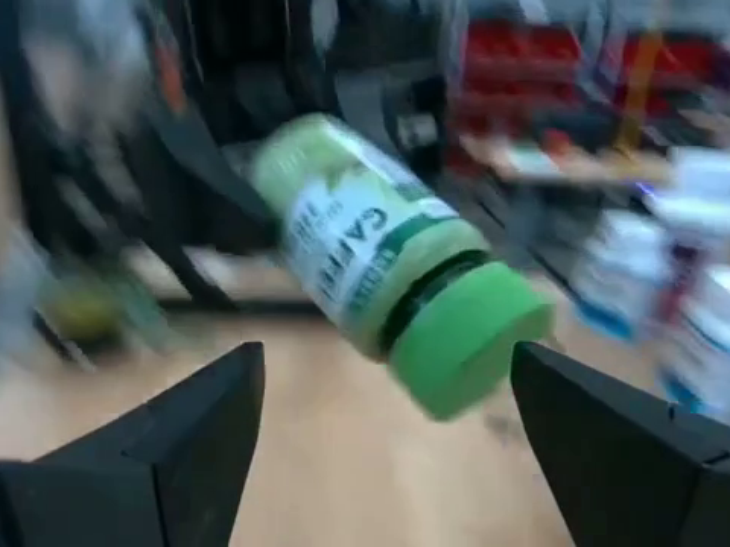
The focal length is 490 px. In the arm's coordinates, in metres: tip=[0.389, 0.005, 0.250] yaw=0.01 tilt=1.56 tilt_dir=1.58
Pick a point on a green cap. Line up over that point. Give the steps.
Green cap: at (487, 312)
Spot straight below the gripper: below the image
Gap right in the image ≈ 0.024 m
Gap up in the image ≈ 0.010 m
Image right, in the arm's axes = (cos(yaw), sin(yaw)) = (cos(0.01), sin(0.01)) = (1.000, 0.010)
Image up, in the arm's axes = (-sin(yaw), cos(yaw)) = (-0.010, 1.000)
Move = gap right × image right + gap up × image up = 0.024 × (1.000, 0.010) + 0.010 × (-0.010, 1.000) = (0.024, 0.010) m
New position = tip + move = (0.389, 0.005) + (0.024, 0.010) = (0.413, 0.015) m
Length of the move = √(0.024² + 0.010²) = 0.026 m
Lined up to begin with (within 0.02 m)? 0.026 ≥ 0.02, so no
